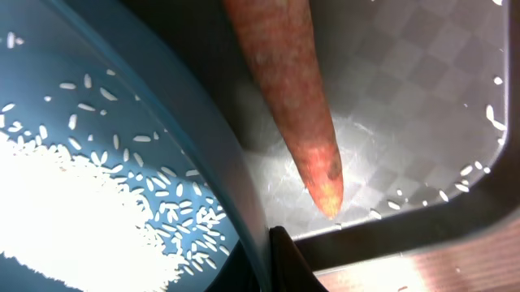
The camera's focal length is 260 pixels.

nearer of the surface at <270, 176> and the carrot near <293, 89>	the carrot near <293, 89>
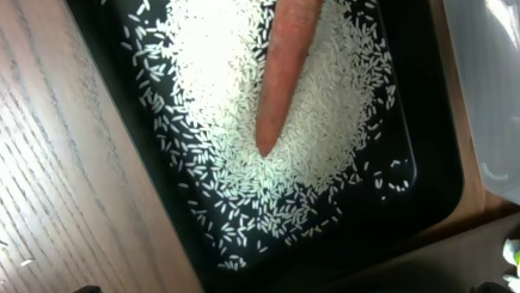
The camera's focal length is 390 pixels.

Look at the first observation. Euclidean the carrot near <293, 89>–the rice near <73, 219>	0.12 m
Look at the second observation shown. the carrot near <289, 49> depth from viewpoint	0.23 m
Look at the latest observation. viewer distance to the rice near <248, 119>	0.25 m
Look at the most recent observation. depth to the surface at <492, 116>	0.27 m
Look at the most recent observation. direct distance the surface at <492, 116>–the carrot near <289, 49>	0.16 m
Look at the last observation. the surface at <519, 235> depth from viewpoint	0.33 m
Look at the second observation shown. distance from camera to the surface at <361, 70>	0.26 m
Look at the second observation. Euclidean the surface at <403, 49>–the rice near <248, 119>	0.12 m
